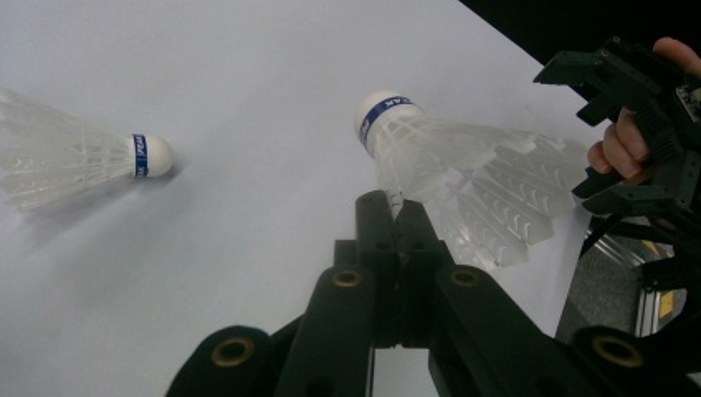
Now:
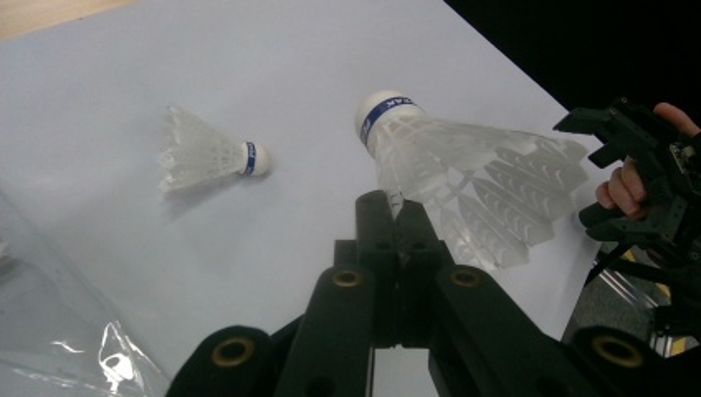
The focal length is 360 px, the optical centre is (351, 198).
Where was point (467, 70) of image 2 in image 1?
[423, 27]
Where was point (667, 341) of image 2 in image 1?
[655, 297]
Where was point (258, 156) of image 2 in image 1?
[152, 152]
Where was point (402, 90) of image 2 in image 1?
[346, 55]
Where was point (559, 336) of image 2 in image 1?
[550, 330]
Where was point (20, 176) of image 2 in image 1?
out of view
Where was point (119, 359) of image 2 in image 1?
out of view
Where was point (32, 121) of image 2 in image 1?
out of view
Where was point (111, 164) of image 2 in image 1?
out of view
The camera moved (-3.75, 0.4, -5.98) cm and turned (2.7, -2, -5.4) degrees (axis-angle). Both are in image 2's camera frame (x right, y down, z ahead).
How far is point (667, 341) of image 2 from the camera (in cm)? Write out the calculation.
Same point in image 1: (655, 297)
Lens distortion: small
Corrected for the turn = (655, 297) rotated by (-2.7, 2, 5.4) degrees = (670, 349)
Parallax in y = 349 − 341 = 8 px, too small to triangulate
Depth by eye ≈ 130.0 cm
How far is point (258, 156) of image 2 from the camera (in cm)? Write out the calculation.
Same point in image 1: (152, 152)
Lens distortion: small
Corrected for the turn = (152, 152) rotated by (-2.7, 2, 5.4) degrees = (173, 152)
Parallax in x = 173 − 258 = -85 px
Pixels from centre = 173 − 351 = -178 px
Depth = (focal length × move right − pixels from centre × move ahead) ÷ parallax = (360 × (-3.75) − (-178) × (-5.98)) ÷ (-85) = (-1350 − 1064.44) ÷ (-85) = -2414.44 ÷ (-85) = 28.4 cm
